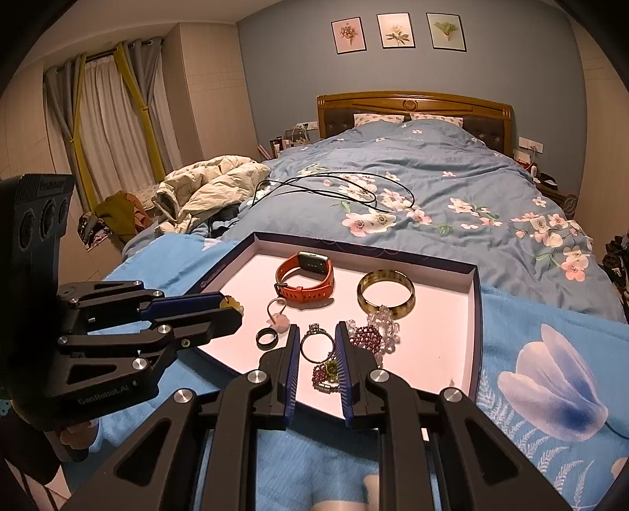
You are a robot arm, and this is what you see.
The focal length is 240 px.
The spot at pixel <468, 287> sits 9 inches from the camera.
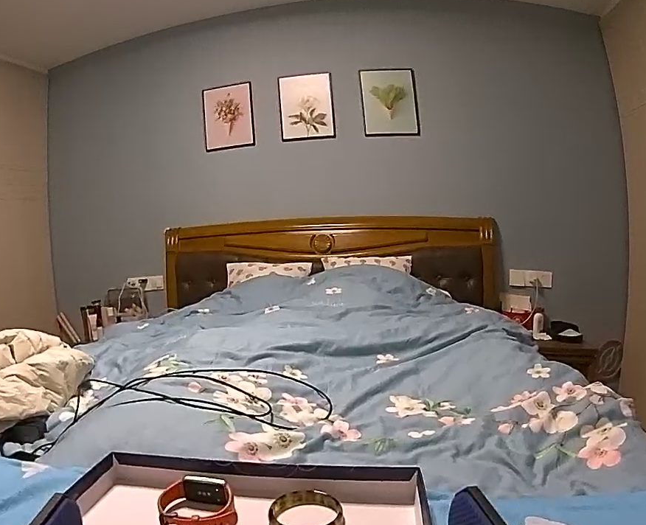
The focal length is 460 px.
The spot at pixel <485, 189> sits 92 inches from the camera.
